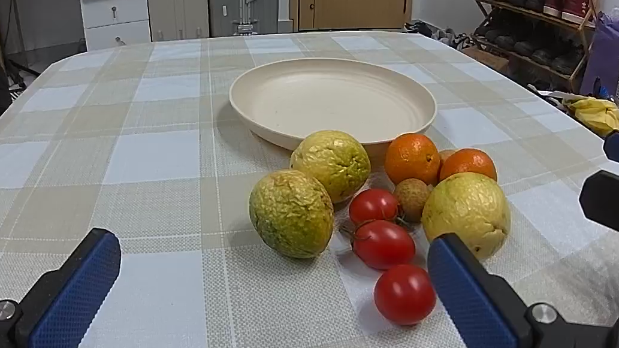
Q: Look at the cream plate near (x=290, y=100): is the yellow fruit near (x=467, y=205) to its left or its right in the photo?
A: right
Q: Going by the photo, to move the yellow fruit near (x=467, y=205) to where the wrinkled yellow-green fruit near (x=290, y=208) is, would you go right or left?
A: left
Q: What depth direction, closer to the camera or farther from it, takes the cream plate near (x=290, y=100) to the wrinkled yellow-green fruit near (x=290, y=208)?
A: closer
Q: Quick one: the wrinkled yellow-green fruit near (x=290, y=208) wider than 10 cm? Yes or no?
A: no
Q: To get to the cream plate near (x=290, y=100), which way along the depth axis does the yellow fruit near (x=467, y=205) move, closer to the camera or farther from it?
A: farther
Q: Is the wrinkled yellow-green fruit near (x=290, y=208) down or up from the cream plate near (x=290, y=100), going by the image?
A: down
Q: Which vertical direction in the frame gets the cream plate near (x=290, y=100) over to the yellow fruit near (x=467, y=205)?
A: down
